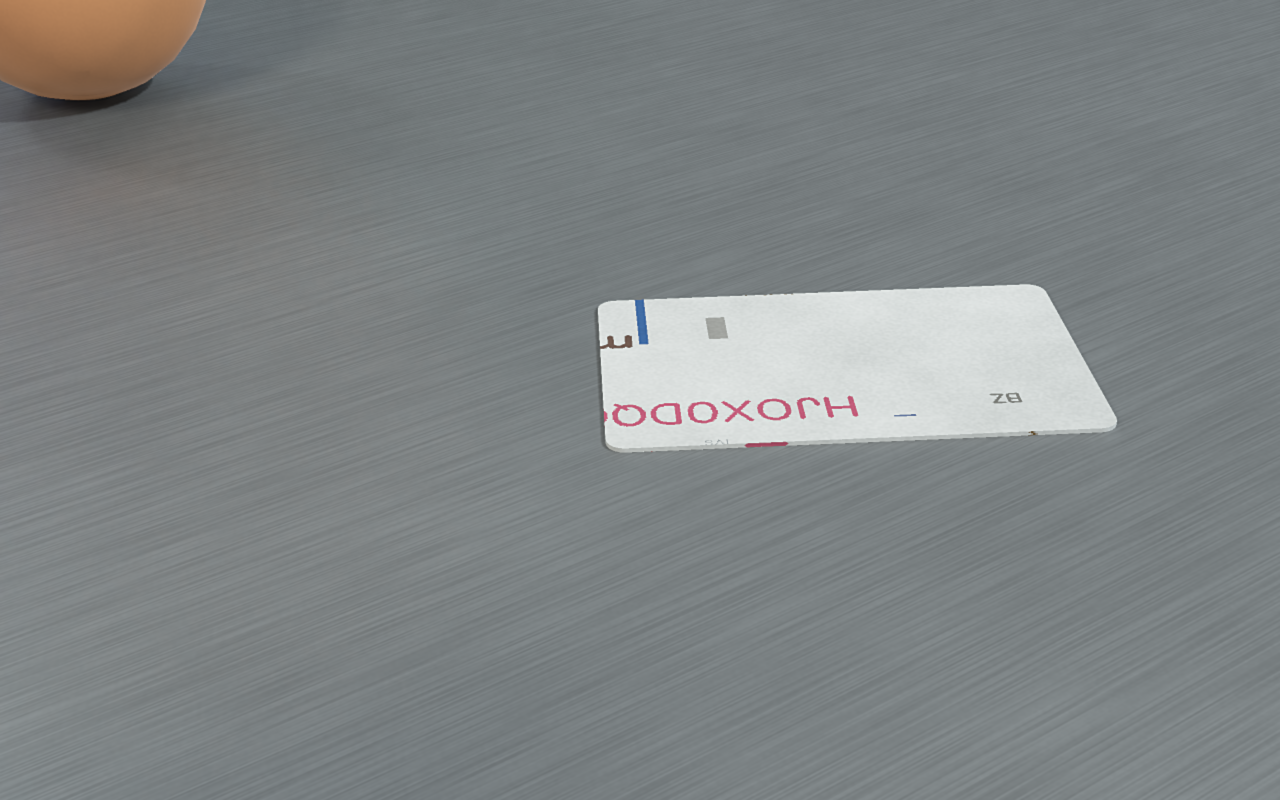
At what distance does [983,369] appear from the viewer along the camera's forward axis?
0.307 metres

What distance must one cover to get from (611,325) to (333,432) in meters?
0.059

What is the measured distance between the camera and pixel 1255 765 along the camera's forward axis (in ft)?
0.719

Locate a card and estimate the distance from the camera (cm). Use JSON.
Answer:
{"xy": [842, 369], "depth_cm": 30.8}

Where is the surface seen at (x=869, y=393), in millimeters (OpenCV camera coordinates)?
(40, -1, 300)

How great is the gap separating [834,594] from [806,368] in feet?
0.216

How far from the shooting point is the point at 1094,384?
301mm

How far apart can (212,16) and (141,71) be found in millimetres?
78

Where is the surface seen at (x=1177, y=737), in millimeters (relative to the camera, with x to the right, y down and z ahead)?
(69, 44, 224)

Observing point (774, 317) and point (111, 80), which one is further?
point (111, 80)

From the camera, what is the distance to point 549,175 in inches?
15.33

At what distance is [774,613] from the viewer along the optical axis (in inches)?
9.78

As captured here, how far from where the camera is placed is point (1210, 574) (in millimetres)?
254

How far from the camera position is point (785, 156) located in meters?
0.396

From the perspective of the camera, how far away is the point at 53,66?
409mm

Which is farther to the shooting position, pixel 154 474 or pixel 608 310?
pixel 608 310

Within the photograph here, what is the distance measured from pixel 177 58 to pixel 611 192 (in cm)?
15.2

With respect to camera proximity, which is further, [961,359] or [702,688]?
[961,359]
